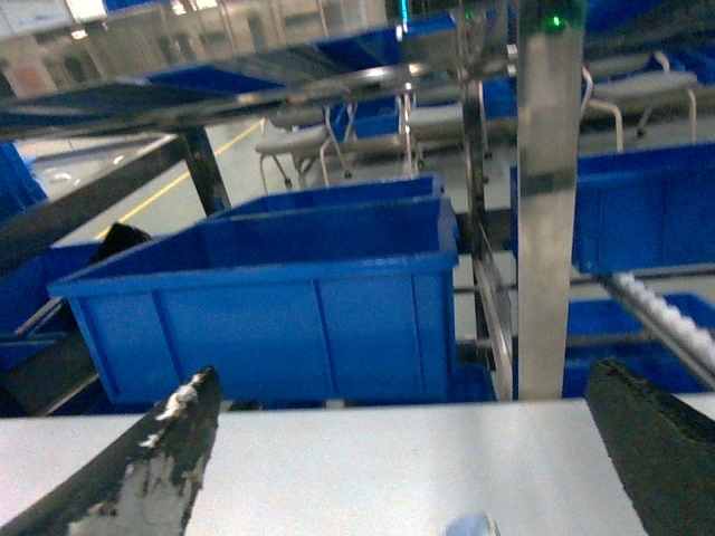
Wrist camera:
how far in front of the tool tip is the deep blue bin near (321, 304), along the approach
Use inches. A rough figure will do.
12 in

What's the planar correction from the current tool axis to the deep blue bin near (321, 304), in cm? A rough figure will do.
left: 6 cm and down: 19 cm

